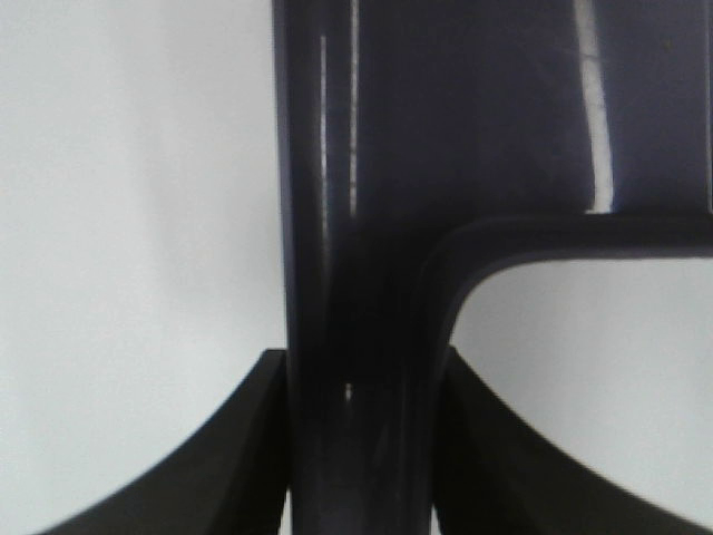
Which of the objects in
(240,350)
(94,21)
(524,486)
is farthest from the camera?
(240,350)

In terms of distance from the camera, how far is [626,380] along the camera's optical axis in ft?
0.66

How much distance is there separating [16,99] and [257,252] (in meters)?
0.09

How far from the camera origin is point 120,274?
7.55 inches

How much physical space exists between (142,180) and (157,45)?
0.141ft

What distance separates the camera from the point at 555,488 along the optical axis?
0.07m

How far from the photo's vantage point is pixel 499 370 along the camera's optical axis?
0.20 metres

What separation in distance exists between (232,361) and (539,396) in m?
0.11

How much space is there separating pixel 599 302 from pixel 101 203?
0.17m

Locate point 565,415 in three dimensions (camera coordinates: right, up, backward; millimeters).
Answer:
(77, -63, -204)

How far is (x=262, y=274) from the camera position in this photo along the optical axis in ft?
0.63

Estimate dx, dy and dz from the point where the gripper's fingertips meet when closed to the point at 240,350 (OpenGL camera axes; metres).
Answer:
(-0.041, -0.007, -0.079)

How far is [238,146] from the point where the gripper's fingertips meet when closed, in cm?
9.4

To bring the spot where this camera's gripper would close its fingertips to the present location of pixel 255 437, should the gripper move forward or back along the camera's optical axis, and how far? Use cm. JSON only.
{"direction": "back", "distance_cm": 3.8}

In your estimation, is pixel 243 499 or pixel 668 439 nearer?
pixel 243 499

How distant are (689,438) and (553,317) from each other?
0.07 meters

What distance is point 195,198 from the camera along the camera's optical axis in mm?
184

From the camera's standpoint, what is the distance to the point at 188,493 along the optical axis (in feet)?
0.22

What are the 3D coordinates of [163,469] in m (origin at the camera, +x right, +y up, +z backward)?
(-0.026, -0.030, -0.074)

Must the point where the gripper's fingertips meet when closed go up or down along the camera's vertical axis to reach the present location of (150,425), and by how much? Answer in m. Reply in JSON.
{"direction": "down", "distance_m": 0.036}

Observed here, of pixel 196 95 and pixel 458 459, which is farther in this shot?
pixel 196 95

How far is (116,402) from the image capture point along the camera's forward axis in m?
0.20

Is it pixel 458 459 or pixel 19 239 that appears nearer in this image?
pixel 458 459

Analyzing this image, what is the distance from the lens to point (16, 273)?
0.630ft

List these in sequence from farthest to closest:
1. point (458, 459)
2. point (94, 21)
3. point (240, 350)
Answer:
point (240, 350), point (94, 21), point (458, 459)

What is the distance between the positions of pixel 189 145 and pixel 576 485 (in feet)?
0.49

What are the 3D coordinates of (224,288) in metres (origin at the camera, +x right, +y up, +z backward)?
(-0.046, -0.016, -0.193)
